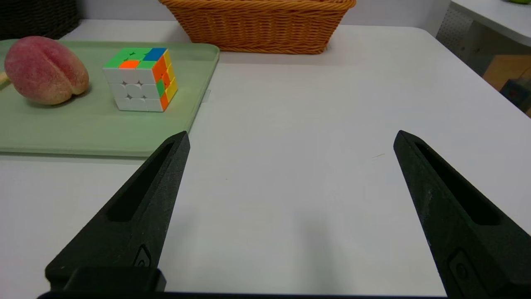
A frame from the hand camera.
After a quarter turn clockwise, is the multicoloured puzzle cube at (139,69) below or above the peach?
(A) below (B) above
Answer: A
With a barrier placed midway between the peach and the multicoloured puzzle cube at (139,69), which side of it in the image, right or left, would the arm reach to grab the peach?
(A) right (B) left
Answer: B
